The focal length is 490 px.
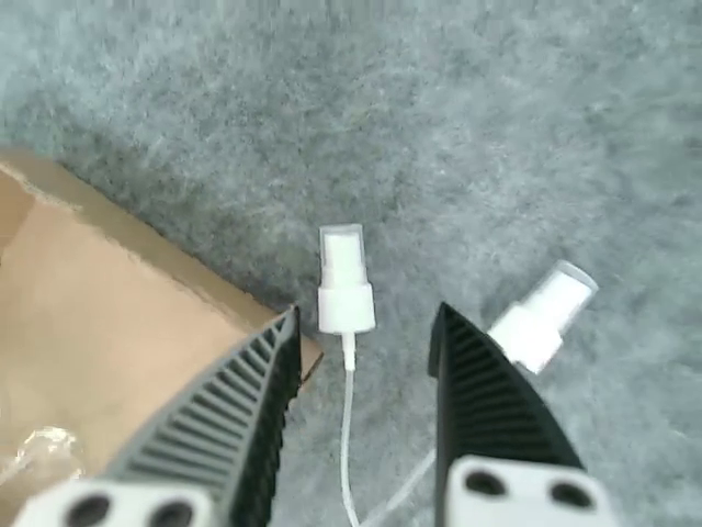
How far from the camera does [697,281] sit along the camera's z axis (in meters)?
0.20

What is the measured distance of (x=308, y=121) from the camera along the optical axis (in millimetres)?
208

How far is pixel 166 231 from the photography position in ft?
0.72

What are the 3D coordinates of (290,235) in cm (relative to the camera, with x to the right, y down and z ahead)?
(-2.6, -1.5, 21.3)

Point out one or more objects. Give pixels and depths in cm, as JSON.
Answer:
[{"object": "cardboard box", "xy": [100, 318], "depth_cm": 23.1}]

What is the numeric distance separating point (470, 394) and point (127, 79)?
20.2cm

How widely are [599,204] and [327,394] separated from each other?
13.8cm

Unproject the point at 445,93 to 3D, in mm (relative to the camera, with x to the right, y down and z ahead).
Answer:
(39, -71, 201)

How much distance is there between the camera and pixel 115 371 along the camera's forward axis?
0.23 metres

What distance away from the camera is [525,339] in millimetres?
193

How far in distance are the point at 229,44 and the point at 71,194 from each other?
89mm

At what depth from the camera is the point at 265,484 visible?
0.10 meters

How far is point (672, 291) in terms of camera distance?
198mm

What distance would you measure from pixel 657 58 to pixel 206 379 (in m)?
0.20

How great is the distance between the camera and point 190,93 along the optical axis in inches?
8.40
